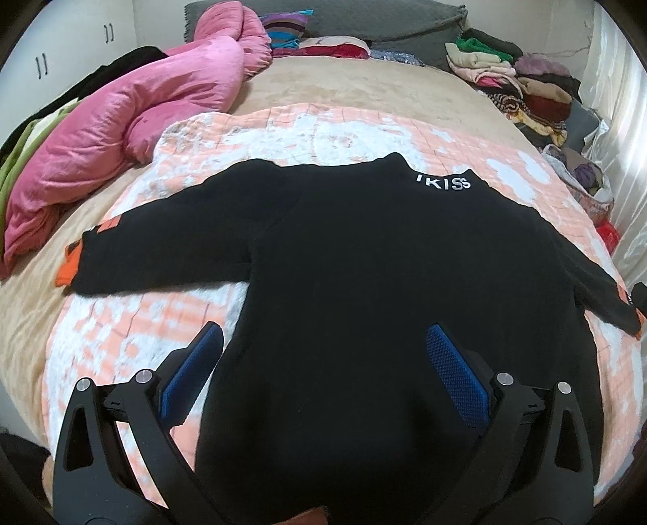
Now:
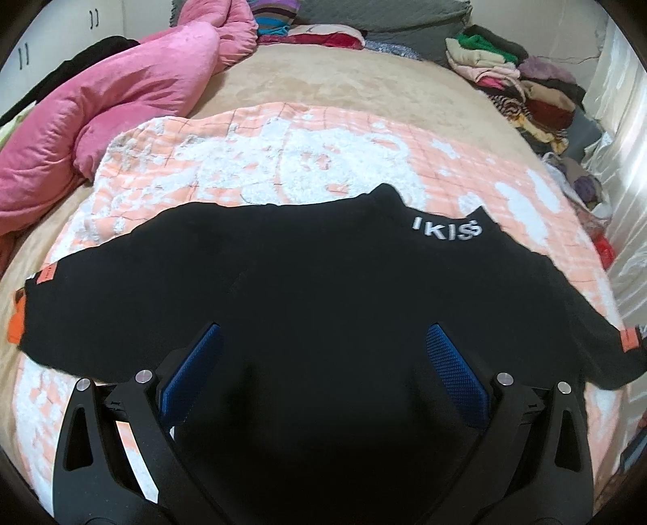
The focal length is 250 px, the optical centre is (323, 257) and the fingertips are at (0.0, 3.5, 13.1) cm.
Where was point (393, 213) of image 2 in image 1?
[400, 170]
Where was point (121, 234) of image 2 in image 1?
[190, 186]
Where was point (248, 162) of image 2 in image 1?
[288, 143]
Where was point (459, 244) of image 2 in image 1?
[453, 193]
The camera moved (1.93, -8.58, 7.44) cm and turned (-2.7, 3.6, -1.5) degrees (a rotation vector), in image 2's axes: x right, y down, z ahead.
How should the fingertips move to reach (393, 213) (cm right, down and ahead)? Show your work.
Same point in image 1: (400, 170)
Lens distortion: too large to triangulate
Depth by eye ≈ 23.6 cm
Right of the camera ≈ 6.9 cm
Down from the camera ≈ -4.3 cm
From the fingertips = (right, down, depth) − fingertips = (6.9, -4.3, 23.6) − (0.0, 3.5, 13.1) = (6.9, -7.8, 10.5) cm
Between the fingers? no
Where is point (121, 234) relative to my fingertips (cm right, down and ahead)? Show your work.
Same point in image 1: (190, 186)
Lens distortion: too large to triangulate
Depth by eye ≈ 19.3 cm
Right of the camera ≈ -20.7 cm
Down from the camera ≈ -2.4 cm
From the fingertips = (right, down, depth) − fingertips = (-20.7, -2.4, 19.3) − (0.0, 3.5, 13.1) = (-20.7, -5.9, 6.2) cm
Between the fingers? no
